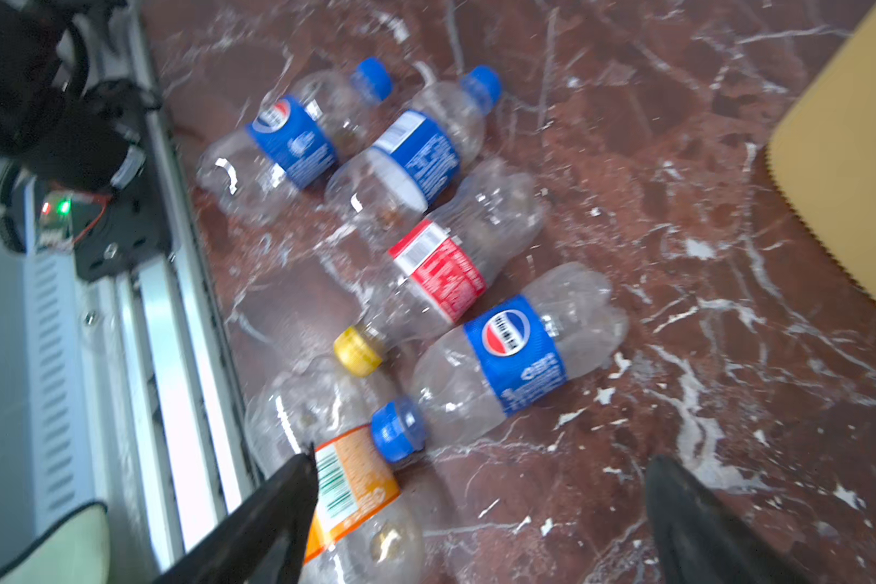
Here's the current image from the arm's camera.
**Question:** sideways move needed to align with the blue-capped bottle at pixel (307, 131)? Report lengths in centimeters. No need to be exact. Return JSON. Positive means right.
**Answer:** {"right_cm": -12}

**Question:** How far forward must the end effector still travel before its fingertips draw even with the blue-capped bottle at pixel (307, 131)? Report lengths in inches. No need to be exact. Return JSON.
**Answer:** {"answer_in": 9}

